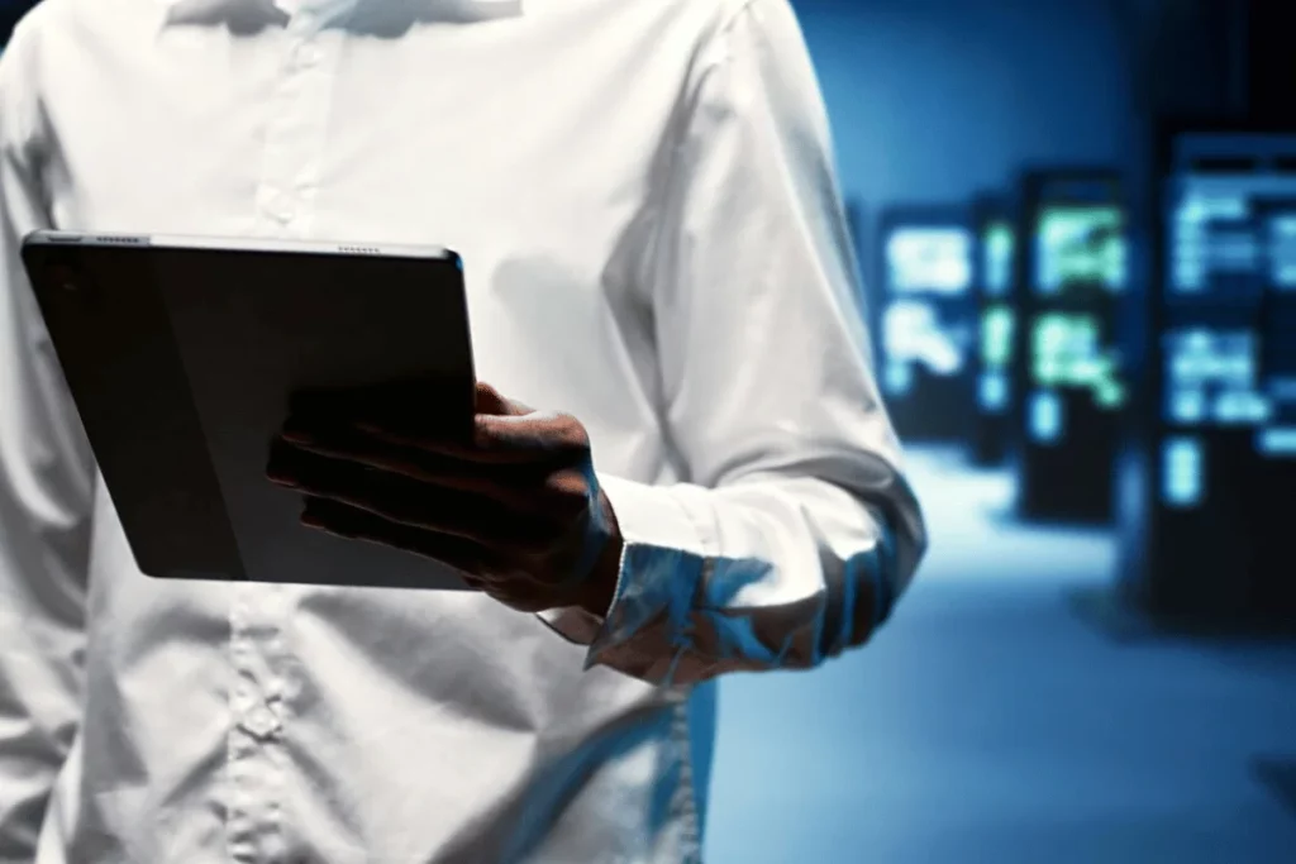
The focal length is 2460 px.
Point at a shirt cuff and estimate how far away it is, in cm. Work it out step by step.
Location: (643, 566)
Edges: (589, 666), (685, 486)
Apparent span = sqrt((685 - 589)^2 + (666 - 486)^2) = 204 px
Real span: about 13.0 cm
Depth = focal length * real span / apparent span = 2460 * 13.0 / 204 = 156.8 cm
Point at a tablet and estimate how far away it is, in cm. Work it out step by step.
Location: (239, 378)
Edges: (57, 356), (470, 418)
Apparent span = sqrt((470 - 57)^2 + (418 - 356)^2) = 418 px
Real span: about 23.5 cm
Depth = focal length * real span / apparent span = 2460 * 23.5 / 418 = 138.3 cm
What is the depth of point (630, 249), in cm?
175.3
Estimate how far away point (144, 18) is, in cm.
186.5
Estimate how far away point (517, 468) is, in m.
1.387
